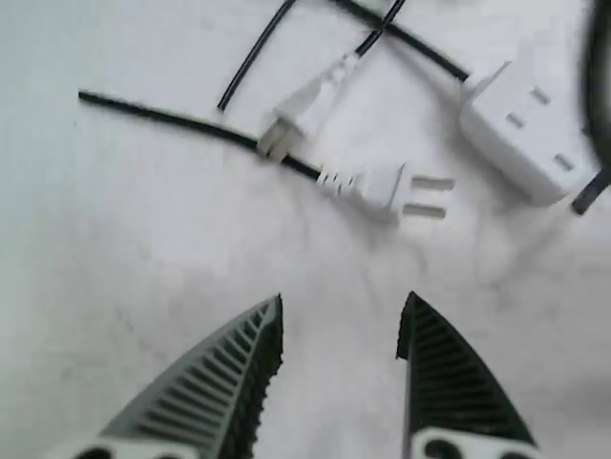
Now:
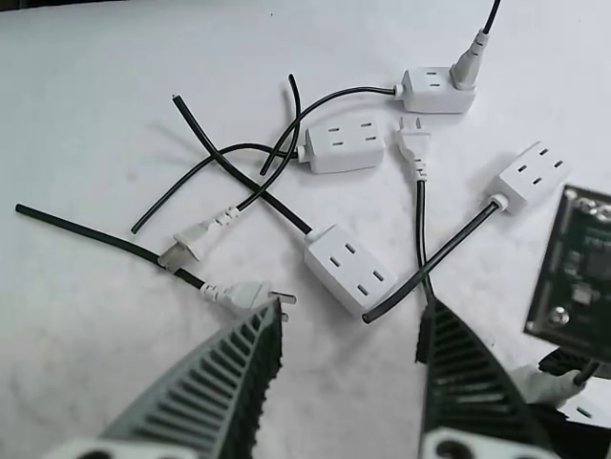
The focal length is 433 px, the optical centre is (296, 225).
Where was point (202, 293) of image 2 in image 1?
[321, 186]
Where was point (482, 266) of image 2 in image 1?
out of view
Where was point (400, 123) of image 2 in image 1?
out of view
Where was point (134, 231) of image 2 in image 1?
[221, 108]
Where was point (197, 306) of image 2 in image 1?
[315, 204]
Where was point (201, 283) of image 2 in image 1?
[317, 173]
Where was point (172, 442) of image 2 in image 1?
on the gripper
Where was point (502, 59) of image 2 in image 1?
out of view
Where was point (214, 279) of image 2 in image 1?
[333, 163]
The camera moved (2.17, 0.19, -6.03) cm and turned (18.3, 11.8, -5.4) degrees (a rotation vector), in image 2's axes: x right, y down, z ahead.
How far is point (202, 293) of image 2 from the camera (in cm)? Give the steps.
Same point in image 1: (321, 186)
Lens distortion: small
Corrected for the turn = (321, 186) rotated by (-18.3, -11.8, 5.4) degrees = (227, 325)
Parallax in y = 325 - 293 = 32 px
Pixels from centre = 325 - 225 = 100 px
Depth = (focal length × move down - pixels from centre × move ahead) / parallax = (433 × 0.19 - 100 × (-6.03)) / 32 = (82.27 - (-603)) / 32 = 685.27 / 32 = 21.4 cm
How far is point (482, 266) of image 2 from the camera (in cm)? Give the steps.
Same point in image 1: out of view, so can't triangulate
Depth by eye ≈ 22.8 cm
